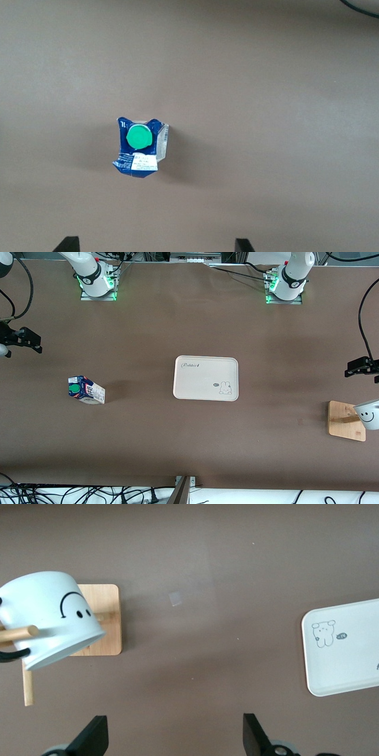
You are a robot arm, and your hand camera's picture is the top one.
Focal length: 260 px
(1) Give the lateral move that would center the gripper on the milk at (x=140, y=148). I need it in metres. Use signs: + is right.
Solution: -0.04
(2) In the wrist cam view, is the milk at (x=140, y=148) up or down from where the gripper points, and by how much (metres)? Use signs: + is down.
Solution: -0.04
(3) How far is the milk at (x=140, y=148) beyond where the jaws currently end, along the gripper axis (metres)?
Solution: 0.19
